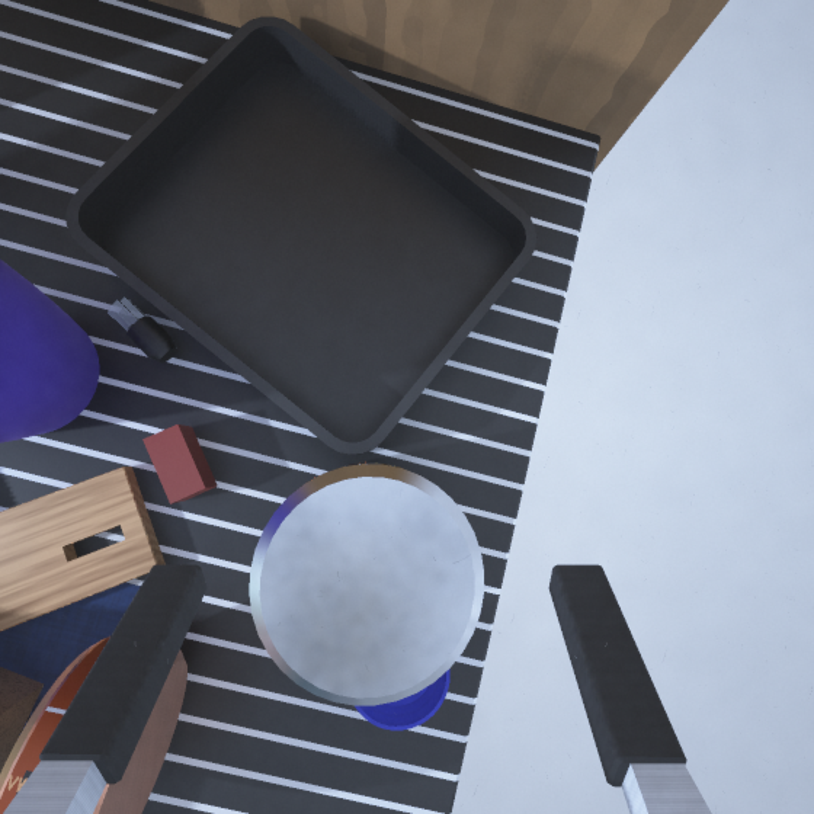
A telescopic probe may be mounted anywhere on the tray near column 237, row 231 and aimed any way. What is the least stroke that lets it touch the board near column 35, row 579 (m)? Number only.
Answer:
0.071
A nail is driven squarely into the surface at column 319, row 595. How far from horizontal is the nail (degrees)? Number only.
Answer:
90
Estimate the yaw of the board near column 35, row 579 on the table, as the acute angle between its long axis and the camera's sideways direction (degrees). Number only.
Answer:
21
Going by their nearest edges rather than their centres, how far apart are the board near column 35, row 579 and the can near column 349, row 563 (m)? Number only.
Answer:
0.066
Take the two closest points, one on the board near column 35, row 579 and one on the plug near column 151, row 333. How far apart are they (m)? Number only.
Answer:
0.055
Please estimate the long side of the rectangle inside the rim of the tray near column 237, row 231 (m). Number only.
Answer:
0.180
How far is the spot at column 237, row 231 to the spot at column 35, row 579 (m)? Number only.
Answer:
0.200
